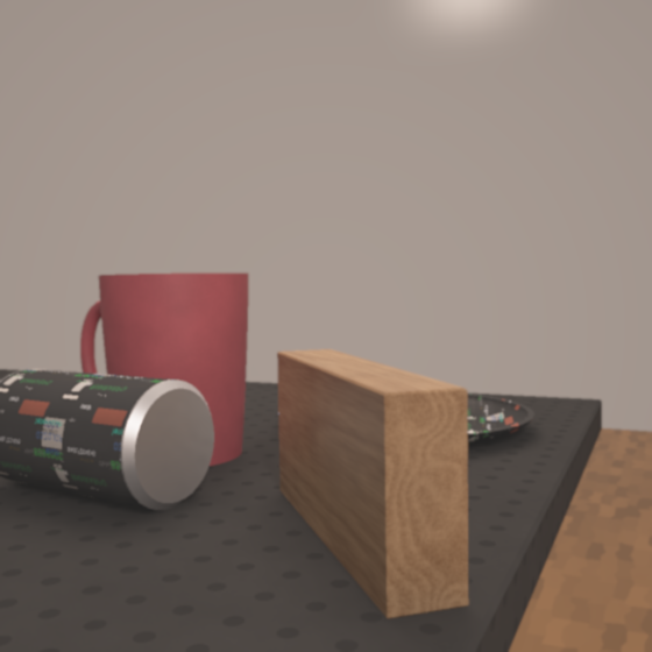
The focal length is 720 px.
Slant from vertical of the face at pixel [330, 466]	0°
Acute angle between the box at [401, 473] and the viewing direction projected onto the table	17°
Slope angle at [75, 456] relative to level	85°
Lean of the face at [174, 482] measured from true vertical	0°
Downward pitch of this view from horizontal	4°
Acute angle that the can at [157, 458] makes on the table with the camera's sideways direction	31°
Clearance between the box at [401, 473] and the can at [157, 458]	3.5 cm
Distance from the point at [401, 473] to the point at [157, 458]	15.7 cm
